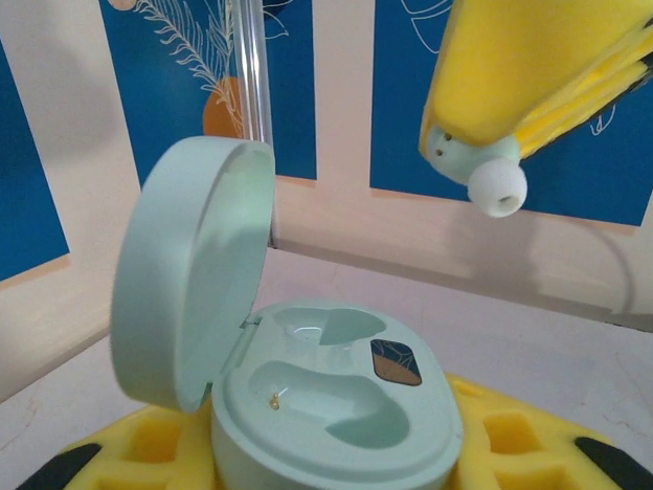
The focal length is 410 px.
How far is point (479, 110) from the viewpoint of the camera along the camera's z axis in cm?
8.1

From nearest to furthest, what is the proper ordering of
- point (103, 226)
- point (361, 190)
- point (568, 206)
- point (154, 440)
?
point (154, 440)
point (103, 226)
point (568, 206)
point (361, 190)

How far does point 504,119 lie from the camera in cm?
8.0

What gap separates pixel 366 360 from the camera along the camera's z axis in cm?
7.5

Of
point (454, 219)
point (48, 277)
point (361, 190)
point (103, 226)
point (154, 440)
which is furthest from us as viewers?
point (361, 190)

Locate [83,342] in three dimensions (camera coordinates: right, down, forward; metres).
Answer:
(-0.338, 0.136, 0.570)

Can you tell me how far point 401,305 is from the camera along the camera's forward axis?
63.1 centimetres

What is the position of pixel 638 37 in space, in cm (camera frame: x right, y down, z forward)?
(5.7, -3.8, 7.3)

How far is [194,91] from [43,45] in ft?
0.759

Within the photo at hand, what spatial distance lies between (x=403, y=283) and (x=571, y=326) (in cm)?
25.2

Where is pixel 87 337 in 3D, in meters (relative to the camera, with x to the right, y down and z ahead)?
(-0.335, 0.130, 0.575)

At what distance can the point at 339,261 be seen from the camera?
32.39 inches

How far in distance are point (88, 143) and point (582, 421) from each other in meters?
0.667

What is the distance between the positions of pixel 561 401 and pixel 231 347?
0.493m

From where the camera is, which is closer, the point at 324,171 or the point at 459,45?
the point at 459,45

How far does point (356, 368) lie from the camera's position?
7.2 cm

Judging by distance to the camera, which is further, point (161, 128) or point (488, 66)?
point (161, 128)

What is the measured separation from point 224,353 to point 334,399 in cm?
2.2

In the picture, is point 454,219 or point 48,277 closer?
point 48,277

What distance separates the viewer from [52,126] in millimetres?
488

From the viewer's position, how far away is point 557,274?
25.82 inches

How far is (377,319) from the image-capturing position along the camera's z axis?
0.314 ft

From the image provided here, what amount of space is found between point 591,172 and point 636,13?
611 millimetres
